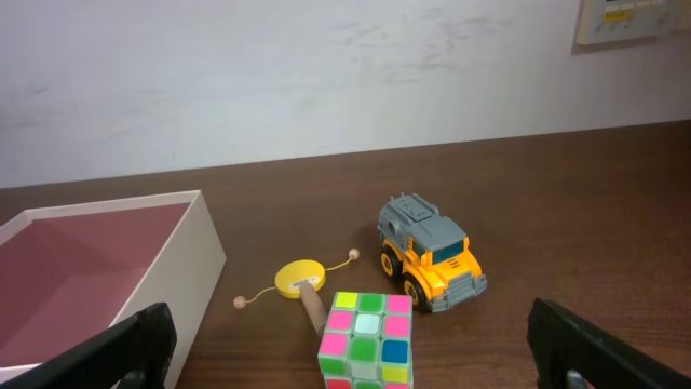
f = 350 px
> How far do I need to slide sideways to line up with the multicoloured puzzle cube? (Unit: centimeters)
right by 1.4 centimetres
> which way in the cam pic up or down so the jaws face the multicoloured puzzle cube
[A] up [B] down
B
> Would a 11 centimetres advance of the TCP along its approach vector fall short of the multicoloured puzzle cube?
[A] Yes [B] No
B
